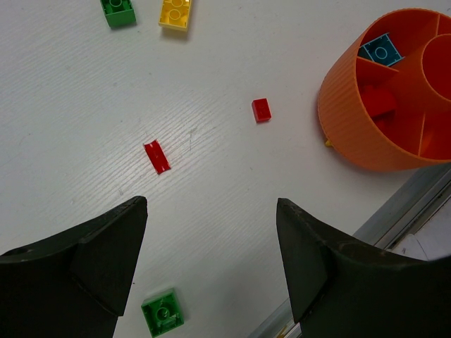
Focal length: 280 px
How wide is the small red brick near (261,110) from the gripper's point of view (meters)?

Approximately 0.020 meters

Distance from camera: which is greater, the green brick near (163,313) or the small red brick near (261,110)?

The small red brick

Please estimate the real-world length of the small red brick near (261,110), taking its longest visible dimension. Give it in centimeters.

Approximately 2.8 centimeters

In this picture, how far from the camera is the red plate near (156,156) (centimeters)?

Approximately 29.3 centimeters

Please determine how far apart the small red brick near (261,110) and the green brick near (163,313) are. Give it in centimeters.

Approximately 23.6 centimeters

